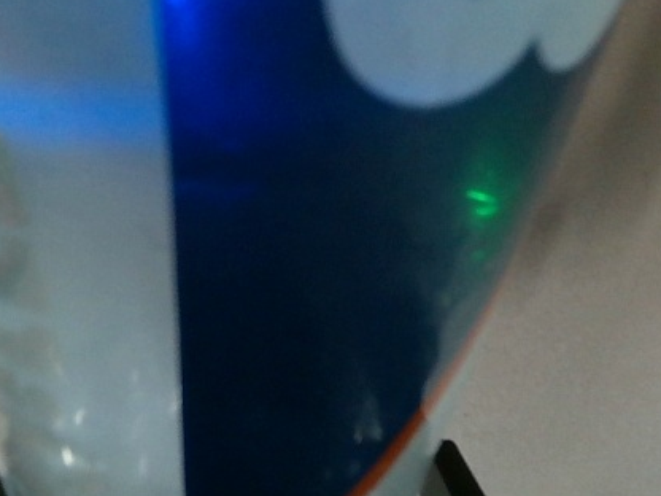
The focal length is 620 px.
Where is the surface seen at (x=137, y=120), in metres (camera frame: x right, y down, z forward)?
(-0.036, -0.024, 0.112)

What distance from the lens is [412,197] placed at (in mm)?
130

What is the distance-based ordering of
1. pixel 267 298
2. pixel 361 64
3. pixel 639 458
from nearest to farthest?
pixel 361 64, pixel 267 298, pixel 639 458

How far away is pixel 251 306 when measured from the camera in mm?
132

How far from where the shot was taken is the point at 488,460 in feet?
0.649

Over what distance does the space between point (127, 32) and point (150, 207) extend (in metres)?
0.034

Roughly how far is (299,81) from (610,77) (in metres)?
0.057

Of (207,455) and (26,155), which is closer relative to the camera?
(26,155)

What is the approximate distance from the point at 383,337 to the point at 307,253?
0.033 metres

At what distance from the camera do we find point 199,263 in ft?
0.413

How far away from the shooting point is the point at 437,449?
0.144 m

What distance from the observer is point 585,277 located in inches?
5.86

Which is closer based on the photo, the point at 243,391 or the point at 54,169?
the point at 54,169

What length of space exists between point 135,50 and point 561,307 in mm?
114

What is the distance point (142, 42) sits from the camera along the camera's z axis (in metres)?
0.105

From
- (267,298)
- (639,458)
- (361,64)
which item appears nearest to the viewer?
(361,64)

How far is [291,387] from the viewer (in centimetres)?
14.2

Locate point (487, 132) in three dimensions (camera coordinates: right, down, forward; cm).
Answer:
(3.1, -2.3, 12.6)

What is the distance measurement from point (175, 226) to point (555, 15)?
8.1cm

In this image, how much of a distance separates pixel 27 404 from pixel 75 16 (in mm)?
96

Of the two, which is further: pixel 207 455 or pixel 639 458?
pixel 639 458

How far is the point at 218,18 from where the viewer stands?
10.2cm

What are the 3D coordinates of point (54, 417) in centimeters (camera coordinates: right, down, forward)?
(-6.7, 4.1, 14.5)
